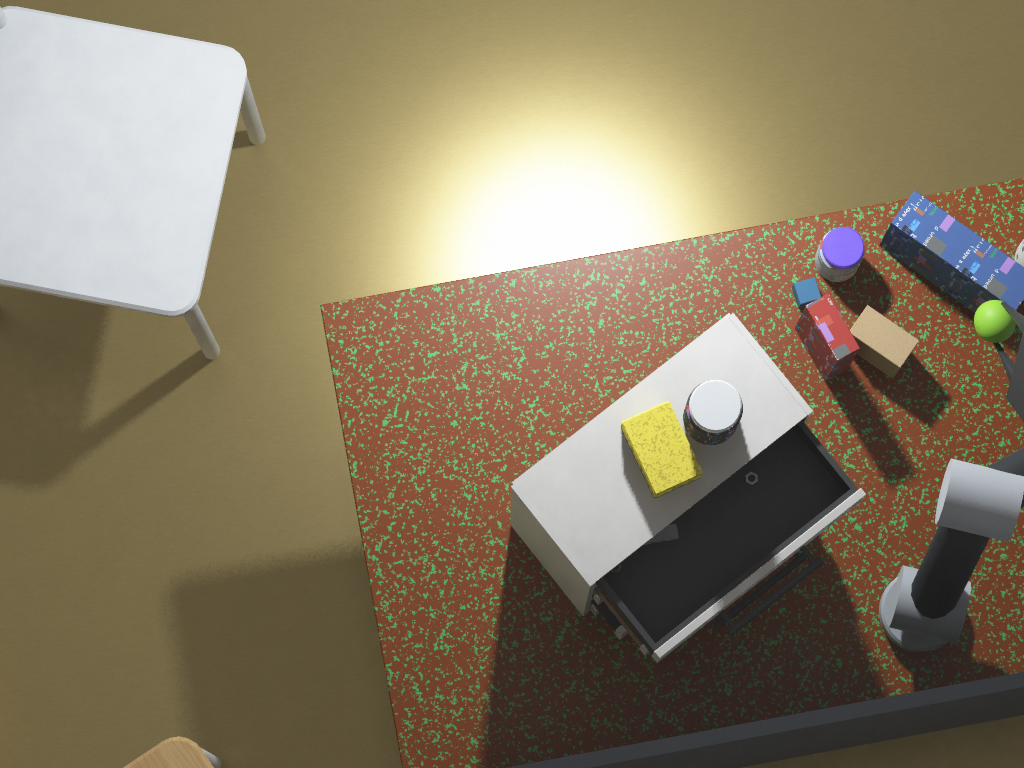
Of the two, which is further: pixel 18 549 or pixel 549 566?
pixel 18 549

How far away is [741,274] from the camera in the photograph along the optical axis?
15.591ft

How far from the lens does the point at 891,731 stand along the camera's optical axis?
16.141ft

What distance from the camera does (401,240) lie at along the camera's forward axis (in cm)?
541.0

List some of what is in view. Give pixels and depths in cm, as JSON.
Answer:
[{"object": "box", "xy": [882, 341], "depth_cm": 463.9}]

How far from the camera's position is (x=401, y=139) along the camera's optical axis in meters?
5.439

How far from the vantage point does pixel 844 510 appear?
4.282 m

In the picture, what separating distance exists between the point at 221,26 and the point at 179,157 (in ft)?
1.886

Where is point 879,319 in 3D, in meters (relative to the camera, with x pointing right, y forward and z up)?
(0.537, 4.644, 0.094)

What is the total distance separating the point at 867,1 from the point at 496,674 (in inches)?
59.33

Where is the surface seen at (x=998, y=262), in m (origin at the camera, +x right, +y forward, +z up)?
(0.704, 4.596, 0.176)

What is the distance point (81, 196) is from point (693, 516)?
3.925 feet

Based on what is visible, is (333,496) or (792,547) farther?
(333,496)

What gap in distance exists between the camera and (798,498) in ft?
14.283

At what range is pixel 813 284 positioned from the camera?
471.5 cm

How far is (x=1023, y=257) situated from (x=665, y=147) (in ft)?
3.060

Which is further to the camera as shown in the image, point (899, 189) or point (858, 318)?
point (899, 189)

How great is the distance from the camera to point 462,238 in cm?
541.0
